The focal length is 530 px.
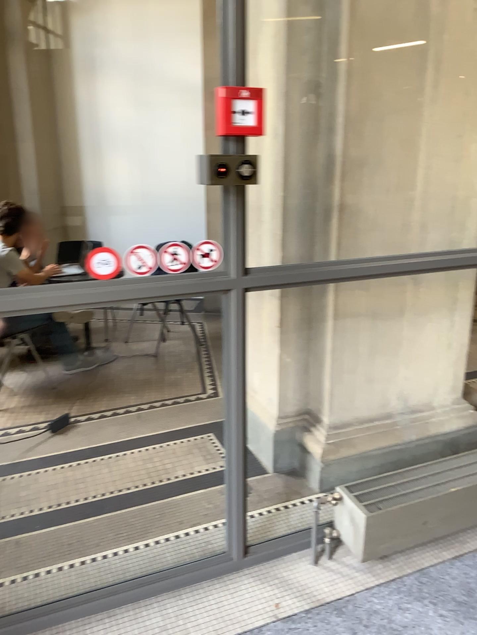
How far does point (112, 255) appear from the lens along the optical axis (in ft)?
5.55

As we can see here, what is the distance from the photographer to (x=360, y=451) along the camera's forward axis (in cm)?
264

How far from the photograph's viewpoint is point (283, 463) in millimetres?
2754

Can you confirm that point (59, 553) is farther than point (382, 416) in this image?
No

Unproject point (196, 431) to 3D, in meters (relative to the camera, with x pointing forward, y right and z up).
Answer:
(3.12, -0.25, -0.68)

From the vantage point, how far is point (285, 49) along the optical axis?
224cm

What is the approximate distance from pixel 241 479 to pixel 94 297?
0.90m

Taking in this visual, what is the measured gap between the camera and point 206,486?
8.48 feet

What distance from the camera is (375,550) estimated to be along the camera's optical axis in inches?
80.0

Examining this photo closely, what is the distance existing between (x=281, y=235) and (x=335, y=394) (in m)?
0.81

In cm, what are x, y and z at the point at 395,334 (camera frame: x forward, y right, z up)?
(263, 77, -10)

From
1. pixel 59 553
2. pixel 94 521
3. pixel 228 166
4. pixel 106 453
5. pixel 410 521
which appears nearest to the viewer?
pixel 228 166

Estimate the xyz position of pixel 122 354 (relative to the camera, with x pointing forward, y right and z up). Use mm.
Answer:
(4305, -956, -318)

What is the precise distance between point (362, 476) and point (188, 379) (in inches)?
64.6

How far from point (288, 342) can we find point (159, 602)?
4.13 ft

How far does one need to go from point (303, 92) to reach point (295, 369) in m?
1.28

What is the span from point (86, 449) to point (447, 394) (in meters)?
1.99

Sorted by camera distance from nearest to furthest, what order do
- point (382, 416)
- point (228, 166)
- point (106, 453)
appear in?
point (228, 166) → point (382, 416) → point (106, 453)

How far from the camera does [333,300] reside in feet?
8.05

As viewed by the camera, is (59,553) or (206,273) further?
(59,553)

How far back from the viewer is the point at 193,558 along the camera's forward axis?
2.09 meters

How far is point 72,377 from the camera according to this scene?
391 cm

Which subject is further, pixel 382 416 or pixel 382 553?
pixel 382 416
